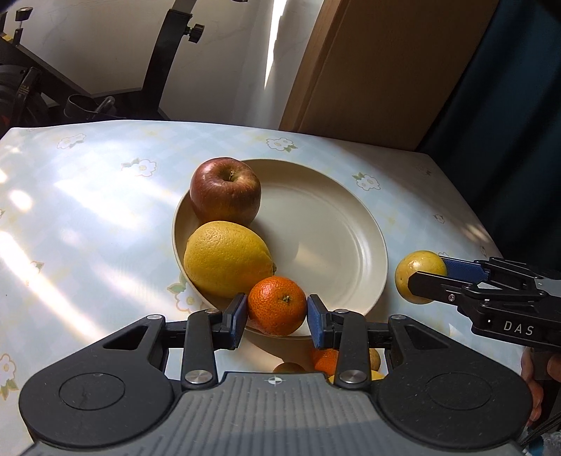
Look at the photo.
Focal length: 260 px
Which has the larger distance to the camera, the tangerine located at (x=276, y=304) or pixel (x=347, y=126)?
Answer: Pixel (x=347, y=126).
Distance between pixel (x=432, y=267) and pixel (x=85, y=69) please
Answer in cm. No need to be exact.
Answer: About 111 cm.
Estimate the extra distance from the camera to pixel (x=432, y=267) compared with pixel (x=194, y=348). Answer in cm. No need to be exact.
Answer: About 11 cm.
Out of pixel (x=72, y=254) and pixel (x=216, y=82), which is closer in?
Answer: Pixel (x=72, y=254).
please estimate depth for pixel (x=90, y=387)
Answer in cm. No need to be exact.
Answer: About 5 cm.
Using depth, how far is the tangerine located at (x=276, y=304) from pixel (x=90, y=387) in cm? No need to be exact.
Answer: About 10 cm.
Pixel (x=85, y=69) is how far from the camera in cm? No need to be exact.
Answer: About 60 cm.
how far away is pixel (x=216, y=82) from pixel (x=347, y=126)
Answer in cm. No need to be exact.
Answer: About 66 cm.
